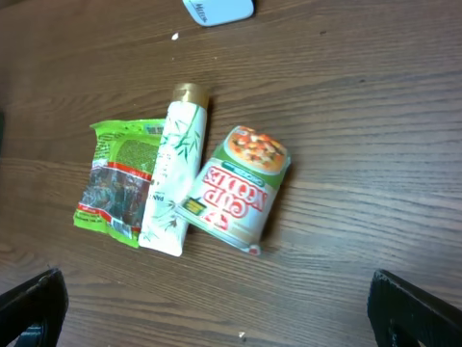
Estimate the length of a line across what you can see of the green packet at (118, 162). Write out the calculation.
Physical span ~ 16.4 cm
Edge pixels: (104, 233), (128, 120)
Apparent span = sqrt((128 - 104)**2 + (233 - 120)**2) = 116 px
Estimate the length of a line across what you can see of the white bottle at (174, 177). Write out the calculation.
Physical span ~ 20.3 cm
Edge pixels: (159, 249), (194, 84)
Apparent span = sqrt((194 - 159)**2 + (249 - 84)**2) = 169 px
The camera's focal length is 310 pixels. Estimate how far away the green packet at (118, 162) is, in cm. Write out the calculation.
Depth = focal length * physical span / apparent span = 310 * 16.4 / 116 = 43.8 cm
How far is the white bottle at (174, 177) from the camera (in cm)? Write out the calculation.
Depth = focal length * physical span / apparent span = 310 * 20.3 / 169 = 37.2 cm
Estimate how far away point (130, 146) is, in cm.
42.6
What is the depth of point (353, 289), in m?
0.297
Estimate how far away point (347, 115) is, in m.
0.334
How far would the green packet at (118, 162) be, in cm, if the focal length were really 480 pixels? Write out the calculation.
Depth = focal length * physical span / apparent span = 480 * 16.4 / 116 = 67.9 cm
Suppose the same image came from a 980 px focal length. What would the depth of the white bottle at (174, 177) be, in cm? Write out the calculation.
Depth = focal length * physical span / apparent span = 980 * 20.3 / 169 = 117.7 cm
